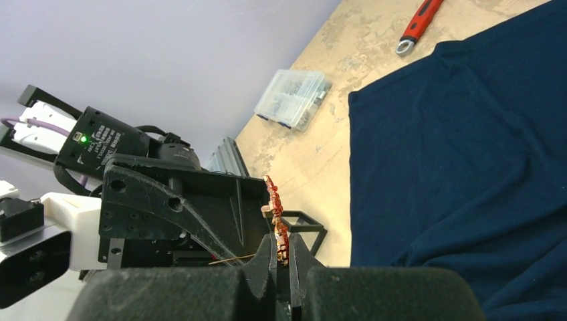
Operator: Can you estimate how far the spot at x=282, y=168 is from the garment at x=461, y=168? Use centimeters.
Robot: They're about 37.2 cm apart.
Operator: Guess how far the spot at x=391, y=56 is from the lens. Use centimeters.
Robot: The spot at x=391, y=56 sits about 55.2 cm away.
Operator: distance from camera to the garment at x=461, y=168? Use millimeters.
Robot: Roughly 367 mm from the viewpoint.
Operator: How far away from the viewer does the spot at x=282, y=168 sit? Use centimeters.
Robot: Somewhere near 65.6 cm.
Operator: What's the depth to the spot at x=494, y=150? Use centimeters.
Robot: I'd say 34.6 cm.
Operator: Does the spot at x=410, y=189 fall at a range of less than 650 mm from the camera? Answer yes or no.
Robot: yes
